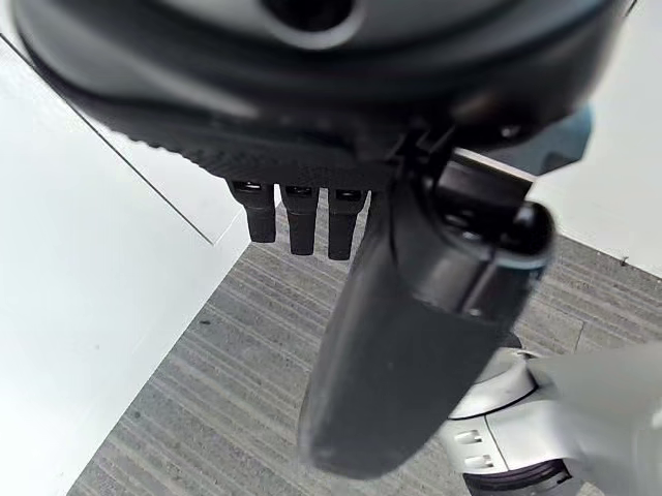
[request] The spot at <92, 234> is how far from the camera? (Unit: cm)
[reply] 40.0 centimeters
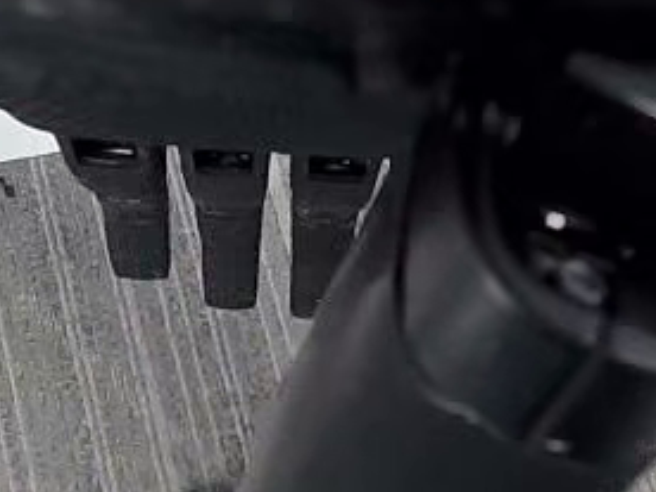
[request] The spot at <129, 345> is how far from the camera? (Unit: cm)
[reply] 63.7 centimeters
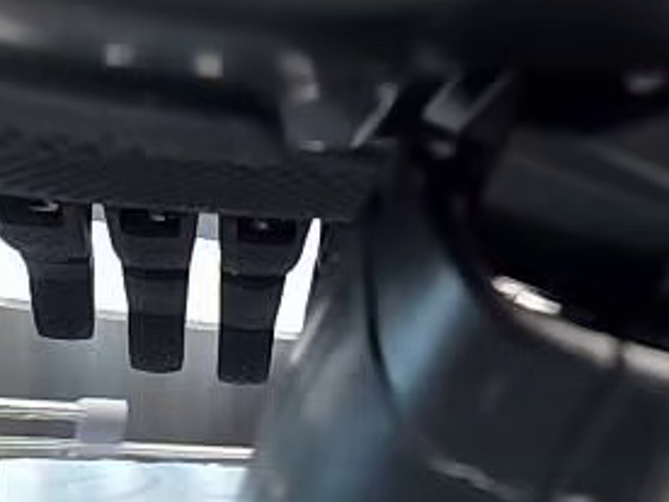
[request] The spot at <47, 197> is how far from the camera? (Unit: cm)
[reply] 9.0 centimeters
